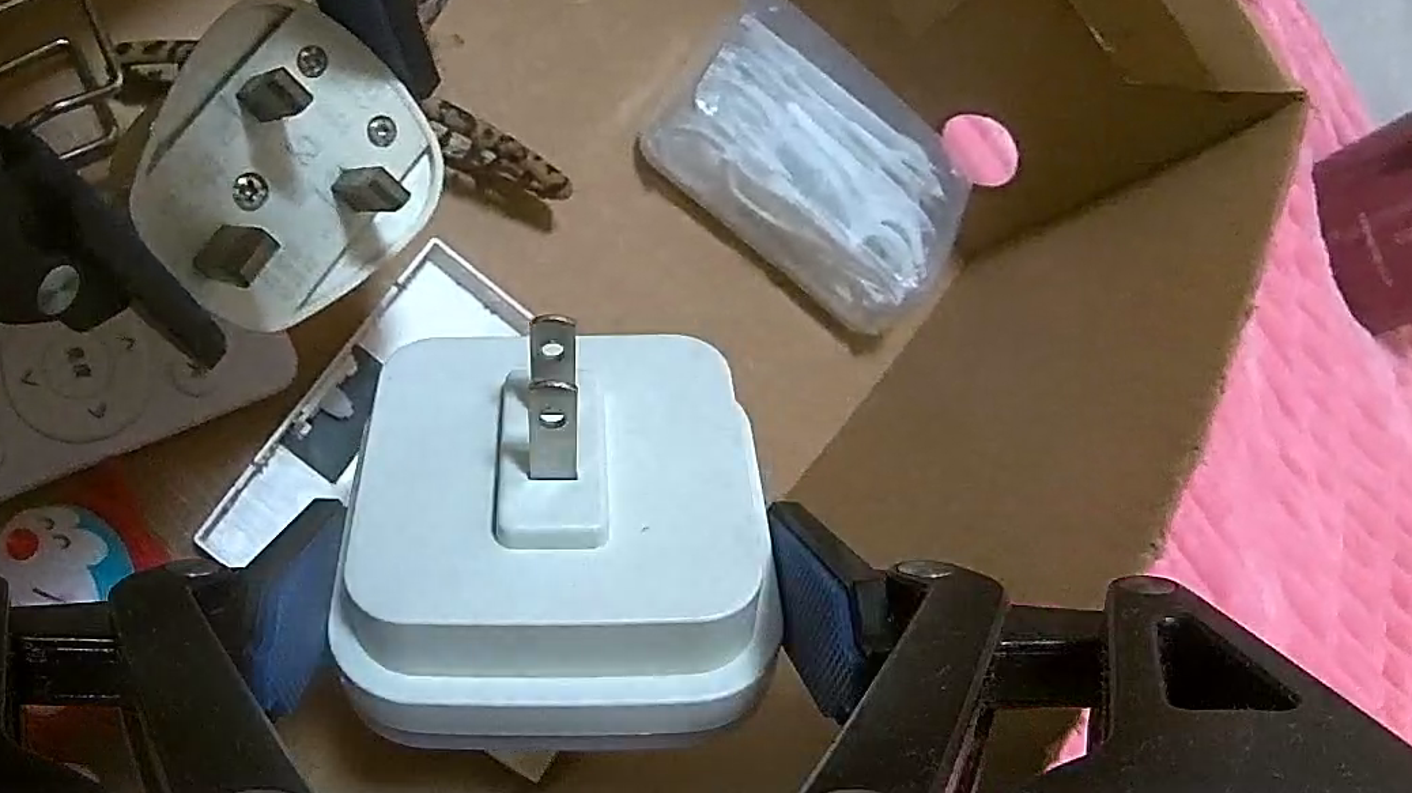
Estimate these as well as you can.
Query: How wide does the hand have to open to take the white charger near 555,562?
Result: Maybe 5.3 cm.
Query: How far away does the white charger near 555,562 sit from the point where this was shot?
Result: I'd say 12.0 cm.
